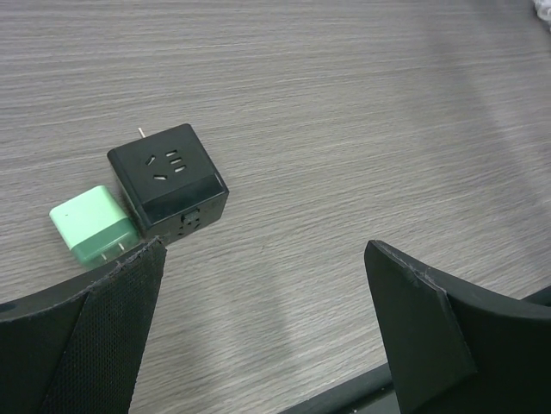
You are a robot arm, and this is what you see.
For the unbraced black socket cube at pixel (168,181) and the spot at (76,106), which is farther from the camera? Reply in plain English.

The spot at (76,106) is the farther one.

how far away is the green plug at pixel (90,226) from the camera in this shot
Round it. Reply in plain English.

22 centimeters or so.

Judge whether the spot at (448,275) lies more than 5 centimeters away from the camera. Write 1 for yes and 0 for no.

1

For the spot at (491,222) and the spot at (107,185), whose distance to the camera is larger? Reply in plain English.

The spot at (491,222).

